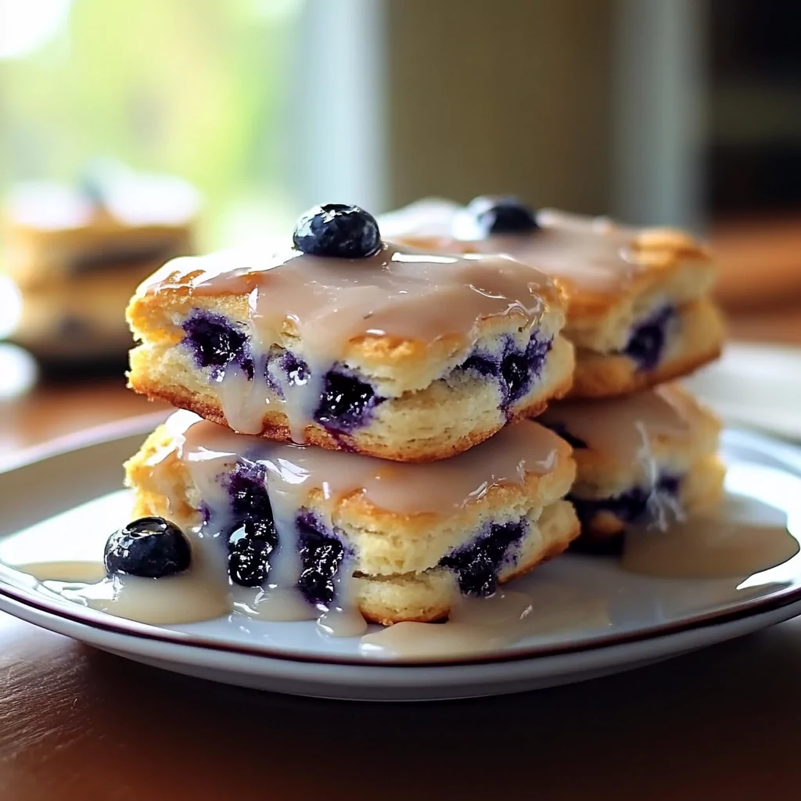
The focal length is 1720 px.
Tell me how far into the scene the blueberry biscuit located at (x=360, y=514) sits, measured from the camera. [m]
Answer:
I'd say 0.272 m.
Estimate the camera's range to the whole blueberry on top located at (x=337, y=231). [m]
Answer:
Roughly 0.289 m from the viewpoint.
Please compute the straight-line distance between point (x=305, y=531) and the whole blueberry on top located at (x=337, y=231). [m]
Answer:
That's roughly 0.051 m.
Point (x=305, y=531) is how far from the camera? [m]
Answer:
0.282 m.
Estimate how far from the lens point (x=398, y=572) is. [m]
Answer:
It's about 0.273 m away.
